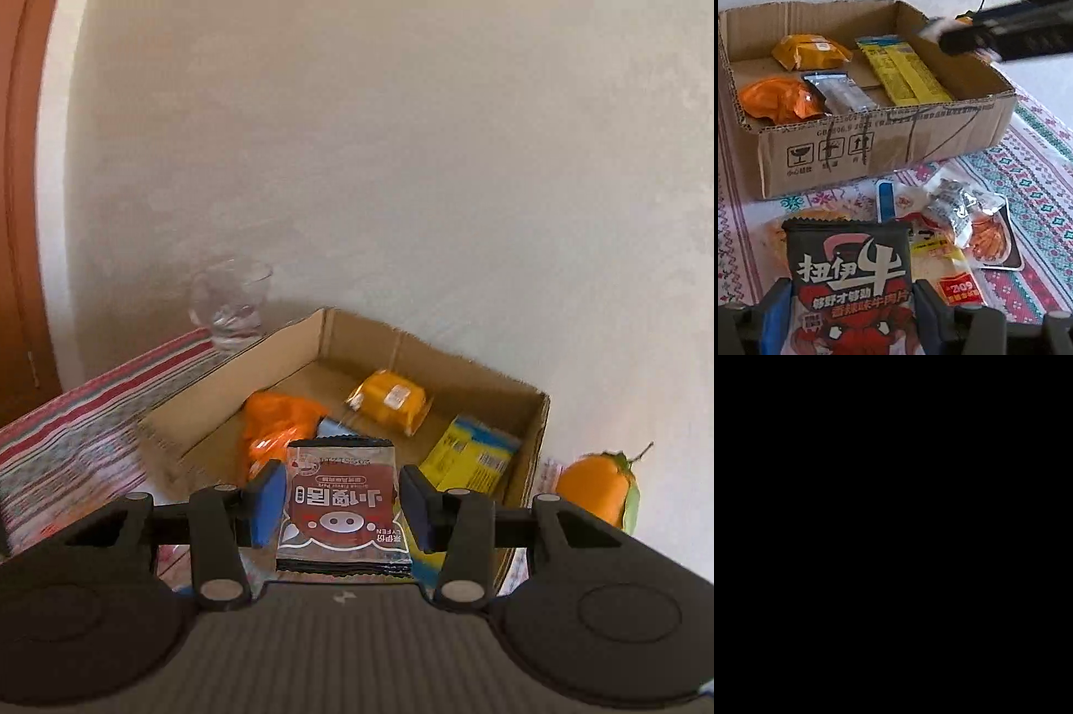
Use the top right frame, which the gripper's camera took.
Which one is closer to the lens, the open cardboard box at (887, 147) or the yellow pack at (903, 73), in this image?
the open cardboard box
Camera-to-black snack bag at (850, 288) range? [inches] No need to be exact.
5 inches
What is the Euclidean distance between the yellow pack at (903, 73) and the open cardboard box at (887, 147)? [inches] No need to be exact.
6 inches
Camera-to-spot at pixel (819, 78) range? [inches] No need to be exact.
16 inches
For this image, determine the depth of the spot at pixel (790, 128). [inches] No need to be exact.
11 inches
What's the camera depth reading for the spot at pixel (1006, 291)? [inches] No need to be exact.
11 inches
What's farther from the viewpoint: the spot at pixel (891, 290) or the spot at pixel (764, 183)?
the spot at pixel (764, 183)
